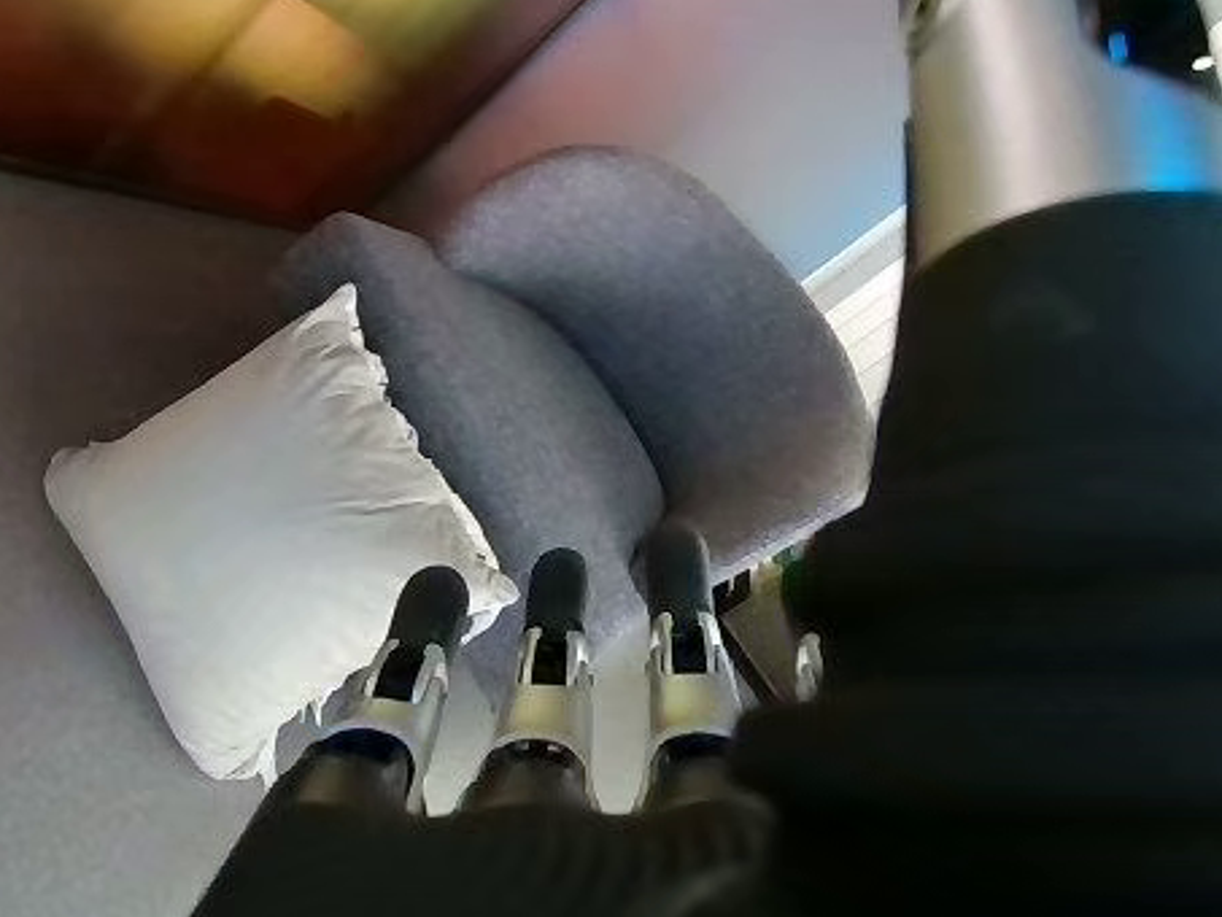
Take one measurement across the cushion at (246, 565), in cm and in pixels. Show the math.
Physical size: about 34.9 cm
Endpoints: (128, 630), (433, 464)
Size in pixels = sqrt((433 - 128)^2 + (630 - 464)^2) = 347 px
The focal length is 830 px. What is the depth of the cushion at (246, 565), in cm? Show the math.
Depth = focal length * physical size / size in pixels = 830 * 34.9 / 347 = 83.5 cm
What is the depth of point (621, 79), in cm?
174.7
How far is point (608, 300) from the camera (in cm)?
147.5
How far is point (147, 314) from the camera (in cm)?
120.7
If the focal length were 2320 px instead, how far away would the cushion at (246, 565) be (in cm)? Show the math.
Depth = focal length * physical size / size in pixels = 2320 * 34.9 / 347 = 233.3 cm
